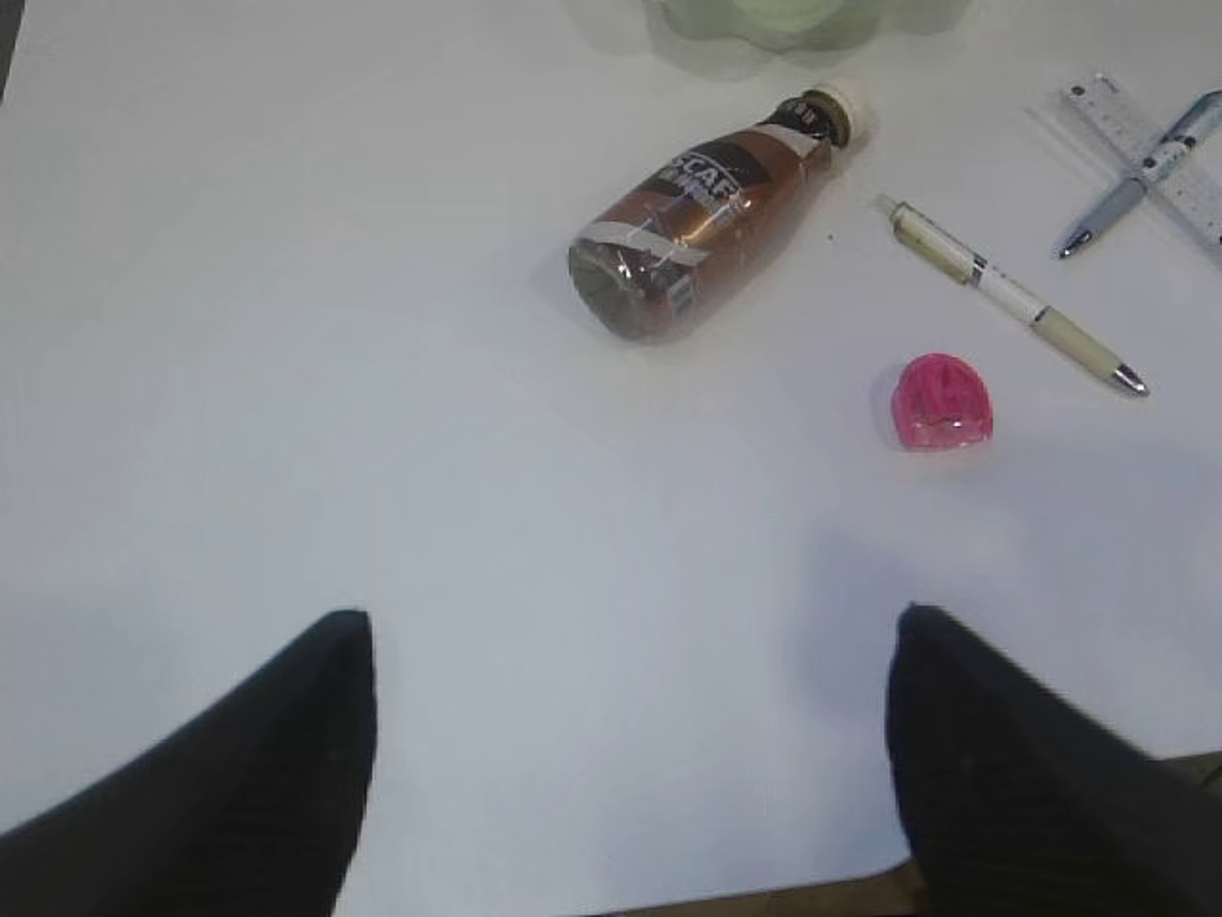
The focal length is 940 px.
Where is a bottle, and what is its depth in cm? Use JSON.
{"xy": [697, 213], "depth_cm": 40.3}
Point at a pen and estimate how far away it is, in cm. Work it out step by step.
Position in the image: (1012, 295)
Endpoints: (884, 208), (1147, 396)
Size in the image = sqrt((1147 - 884)^2 + (396 - 208)^2) = 323 px
True size: about 14.5 cm
Depth = focal length * true size / size in the image = 940 * 14.5 / 323 = 42.2 cm
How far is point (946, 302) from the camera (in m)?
0.439
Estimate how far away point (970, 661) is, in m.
0.100
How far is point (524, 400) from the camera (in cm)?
43.4
